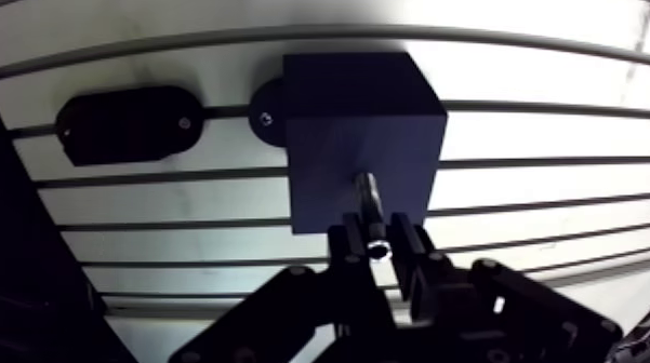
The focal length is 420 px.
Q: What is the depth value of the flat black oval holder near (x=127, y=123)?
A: approx. 232 mm
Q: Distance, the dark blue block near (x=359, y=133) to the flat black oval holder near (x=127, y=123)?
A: approx. 144 mm
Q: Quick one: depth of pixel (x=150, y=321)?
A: approx. 387 mm
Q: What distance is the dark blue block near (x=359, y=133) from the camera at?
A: approx. 186 mm
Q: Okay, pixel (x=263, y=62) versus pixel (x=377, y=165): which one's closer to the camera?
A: pixel (x=377, y=165)
